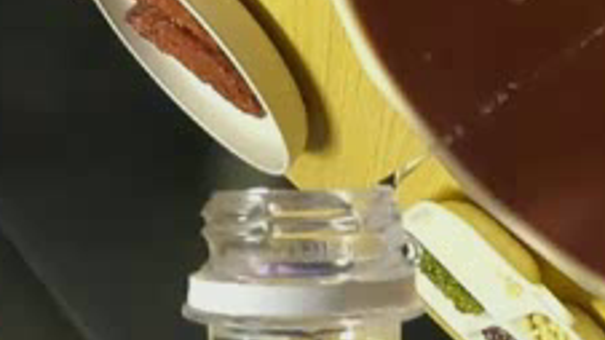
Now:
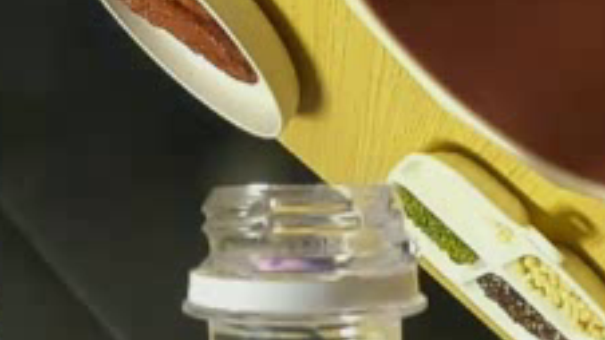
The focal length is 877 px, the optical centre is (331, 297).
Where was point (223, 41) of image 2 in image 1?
[231, 72]
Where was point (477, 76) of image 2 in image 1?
[505, 156]
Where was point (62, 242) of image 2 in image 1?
[60, 266]
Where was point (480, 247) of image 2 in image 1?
[487, 299]
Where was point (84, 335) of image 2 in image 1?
out of view
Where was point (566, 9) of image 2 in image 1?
out of view
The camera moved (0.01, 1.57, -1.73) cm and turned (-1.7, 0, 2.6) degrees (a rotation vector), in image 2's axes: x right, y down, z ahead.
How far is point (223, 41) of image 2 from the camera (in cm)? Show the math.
Same point in image 1: (231, 72)
Lens distortion: too large to triangulate
Estimated depth ≈ 53.0 cm
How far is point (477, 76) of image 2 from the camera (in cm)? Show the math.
Same point in image 1: (505, 156)
Lens distortion: too large to triangulate
Estimated depth ≈ 16.3 cm
